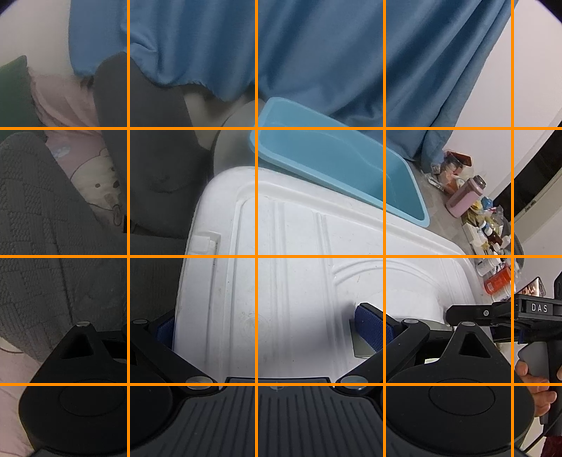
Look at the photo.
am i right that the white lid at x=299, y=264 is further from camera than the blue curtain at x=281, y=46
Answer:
no
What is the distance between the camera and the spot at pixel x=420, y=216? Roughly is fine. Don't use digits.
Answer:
four hundred four millimetres
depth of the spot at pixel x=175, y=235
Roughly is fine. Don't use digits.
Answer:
eight hundred sixteen millimetres
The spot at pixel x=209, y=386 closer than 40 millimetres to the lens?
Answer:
no
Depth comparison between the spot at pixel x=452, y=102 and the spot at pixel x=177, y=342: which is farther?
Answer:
the spot at pixel x=452, y=102
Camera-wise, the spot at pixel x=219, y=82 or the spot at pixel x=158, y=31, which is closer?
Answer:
the spot at pixel x=158, y=31
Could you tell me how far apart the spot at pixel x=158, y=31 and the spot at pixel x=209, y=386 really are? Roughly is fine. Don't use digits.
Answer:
nine hundred forty-eight millimetres
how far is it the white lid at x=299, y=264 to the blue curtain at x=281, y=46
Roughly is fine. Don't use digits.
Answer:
eight hundred ninety millimetres
